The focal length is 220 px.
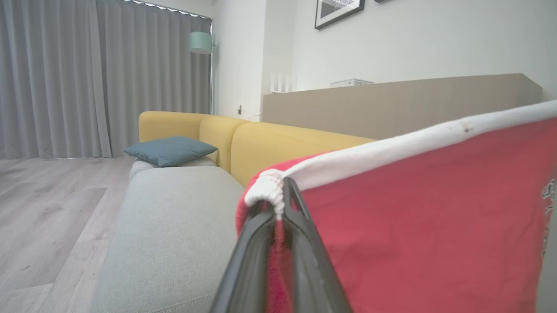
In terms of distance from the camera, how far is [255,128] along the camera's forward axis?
4.098 ft

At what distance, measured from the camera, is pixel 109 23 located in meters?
2.74

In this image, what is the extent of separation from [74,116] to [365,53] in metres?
3.49

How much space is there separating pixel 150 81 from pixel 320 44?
265.4 cm

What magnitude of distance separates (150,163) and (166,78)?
2.24 m

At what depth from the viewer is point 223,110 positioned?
2.84 m

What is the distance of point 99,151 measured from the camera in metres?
2.89

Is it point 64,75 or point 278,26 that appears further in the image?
point 64,75

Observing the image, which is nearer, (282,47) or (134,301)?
(134,301)

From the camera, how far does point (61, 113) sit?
103.58 inches

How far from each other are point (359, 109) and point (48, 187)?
2.52 metres

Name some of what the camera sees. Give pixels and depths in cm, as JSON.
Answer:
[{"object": "blue cushion", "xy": [170, 150], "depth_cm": 146.9}]

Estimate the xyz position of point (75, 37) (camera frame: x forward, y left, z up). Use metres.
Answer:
(2.571, 2.528, 1.497)

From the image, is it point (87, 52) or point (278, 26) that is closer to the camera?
point (278, 26)

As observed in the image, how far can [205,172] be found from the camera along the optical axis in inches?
51.78

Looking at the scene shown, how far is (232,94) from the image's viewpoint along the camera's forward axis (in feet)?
8.18

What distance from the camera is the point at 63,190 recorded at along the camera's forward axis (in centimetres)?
171.4

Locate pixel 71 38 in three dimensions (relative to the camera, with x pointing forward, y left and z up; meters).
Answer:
(2.556, 2.568, 1.470)
